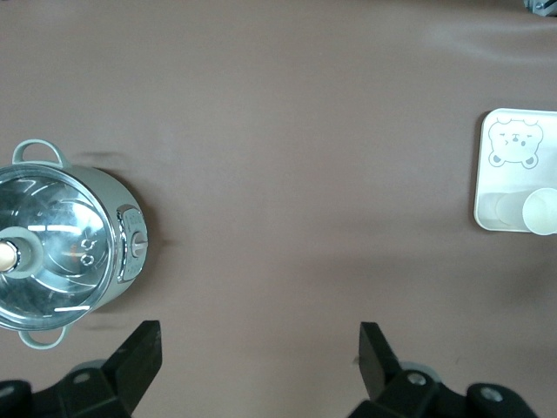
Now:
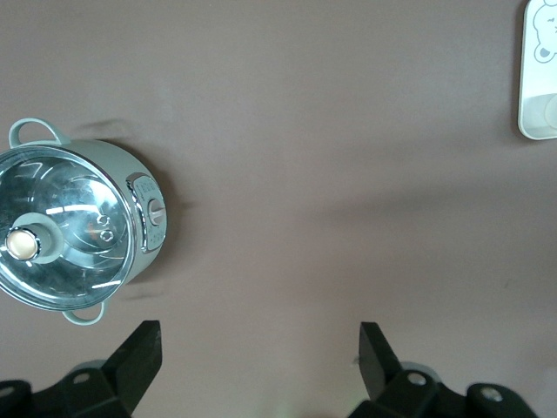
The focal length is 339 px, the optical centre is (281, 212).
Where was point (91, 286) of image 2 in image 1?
[57, 309]
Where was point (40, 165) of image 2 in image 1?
[33, 182]
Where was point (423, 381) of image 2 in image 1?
on the gripper
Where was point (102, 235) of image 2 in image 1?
[82, 259]
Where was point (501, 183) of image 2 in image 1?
[457, 263]
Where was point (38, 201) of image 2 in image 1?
[22, 216]
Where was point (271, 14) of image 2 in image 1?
[275, 88]
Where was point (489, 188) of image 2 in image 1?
[447, 267]
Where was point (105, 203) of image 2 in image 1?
[88, 228]
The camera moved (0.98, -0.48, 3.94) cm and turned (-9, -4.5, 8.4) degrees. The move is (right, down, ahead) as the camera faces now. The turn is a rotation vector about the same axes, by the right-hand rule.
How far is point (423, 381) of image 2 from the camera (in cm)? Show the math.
Same point in image 1: it moves with the camera, so can't triangulate
Depth: about 10.2 cm
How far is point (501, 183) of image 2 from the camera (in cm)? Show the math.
Same point in image 1: (457, 263)
Lens distortion: small
Corrected for the turn = (457, 263) rotated by (9, 4.5, -8.4) degrees = (493, 181)
Disparity in x = 493 - 501 = -8 px, too small to triangulate
Depth: about 56.8 cm
